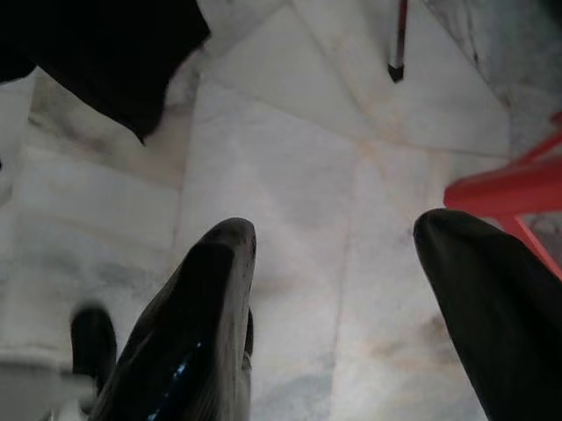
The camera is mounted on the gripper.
### How far is the spot at pixel <230, 28> located from the marble floor at <290, 158> (millimeters)? Leave out the unit.
260

### The spot at pixel <407, 189> — depth (millimeters)? Leave out the unit.
639

### How far does the camera sit from the spot at pixel <367, 361> (millimeters)? Leave out the unit.
635

### How far off is the marble floor at <290, 158> from whoever took this picture (millimeters)? Leave out the unit.
634

### Let me know the depth of the spot at pixel <243, 19>. Report lengths in millimeters. Leave out the unit.
641

### What's the distance from my viewpoint to the spot at pixel <313, 294> (millimeters)? Leave out the unit.
631

### Estimate the distance from the camera to the spot at pixel <81, 310>. Report lengths in millimeters. Leave out the unit.
616

